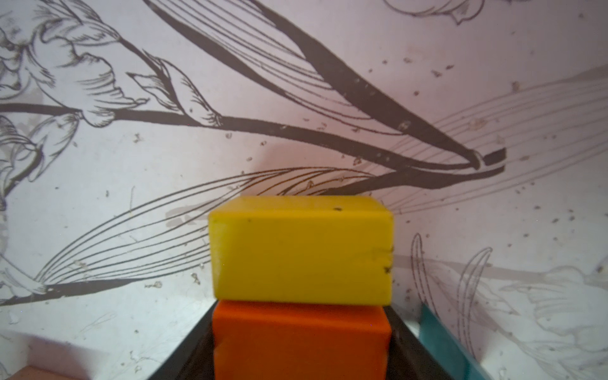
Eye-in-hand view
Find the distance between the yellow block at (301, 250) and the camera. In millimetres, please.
69 millimetres.

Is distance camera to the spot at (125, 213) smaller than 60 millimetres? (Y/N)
N.

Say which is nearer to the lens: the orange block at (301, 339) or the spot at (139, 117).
The orange block at (301, 339).

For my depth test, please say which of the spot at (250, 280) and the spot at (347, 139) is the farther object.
The spot at (347, 139).

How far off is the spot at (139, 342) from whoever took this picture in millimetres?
114 millimetres.

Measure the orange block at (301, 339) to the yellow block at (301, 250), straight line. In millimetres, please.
27 millimetres.

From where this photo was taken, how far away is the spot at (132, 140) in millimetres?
101 millimetres.

